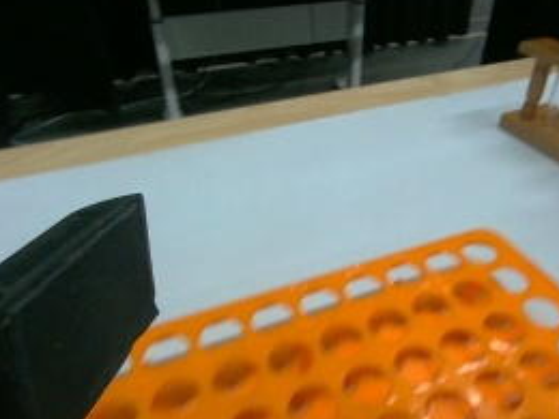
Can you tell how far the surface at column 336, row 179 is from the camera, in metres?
0.378 metres.
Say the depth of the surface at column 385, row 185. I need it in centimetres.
36.7 centimetres.
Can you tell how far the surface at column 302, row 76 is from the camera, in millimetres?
2177 millimetres.
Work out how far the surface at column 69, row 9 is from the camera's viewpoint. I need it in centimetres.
151.0 centimetres.
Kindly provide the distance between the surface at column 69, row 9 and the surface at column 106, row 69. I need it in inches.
7.9 inches.
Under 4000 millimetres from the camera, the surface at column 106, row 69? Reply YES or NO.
YES.
